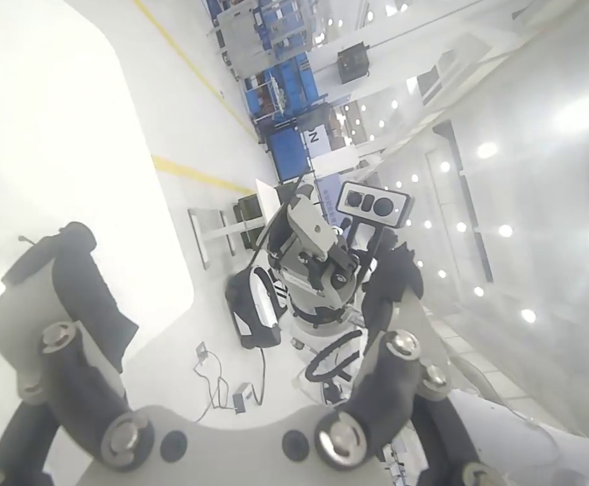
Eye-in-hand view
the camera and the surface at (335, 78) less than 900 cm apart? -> yes
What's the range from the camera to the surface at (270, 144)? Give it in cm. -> around 605.7 cm
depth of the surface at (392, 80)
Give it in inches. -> around 231.8 in
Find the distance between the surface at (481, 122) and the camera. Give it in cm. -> around 535.2 cm
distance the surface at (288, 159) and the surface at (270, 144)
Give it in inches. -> around 19.4 in
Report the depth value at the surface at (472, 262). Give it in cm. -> around 596.4 cm
